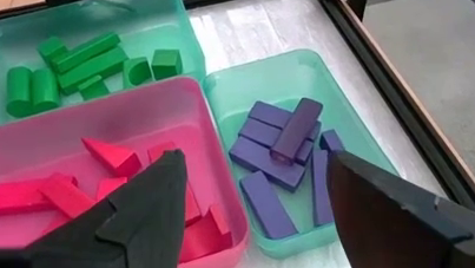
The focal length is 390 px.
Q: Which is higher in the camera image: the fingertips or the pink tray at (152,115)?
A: The pink tray at (152,115) is higher in the camera image.
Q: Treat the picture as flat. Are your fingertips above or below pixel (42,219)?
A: The fingertips appear above pixel (42,219) in the picture.
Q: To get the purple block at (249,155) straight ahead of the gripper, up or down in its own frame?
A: Go down.
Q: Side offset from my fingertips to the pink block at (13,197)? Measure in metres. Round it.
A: 0.21 metres left, more or less.
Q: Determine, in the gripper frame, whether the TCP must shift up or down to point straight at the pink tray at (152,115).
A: You'd move down.
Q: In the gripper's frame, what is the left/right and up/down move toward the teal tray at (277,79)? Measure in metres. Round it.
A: Shift 0.05 metres right and 0.07 metres down.
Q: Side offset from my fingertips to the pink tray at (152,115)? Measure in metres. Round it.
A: 0.08 metres left, more or less.
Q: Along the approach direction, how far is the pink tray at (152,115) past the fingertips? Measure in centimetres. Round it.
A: 29 centimetres forward.
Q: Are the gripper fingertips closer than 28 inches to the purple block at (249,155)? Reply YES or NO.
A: YES
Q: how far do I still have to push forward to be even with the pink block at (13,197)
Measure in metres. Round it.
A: I'd say 0.23 metres.
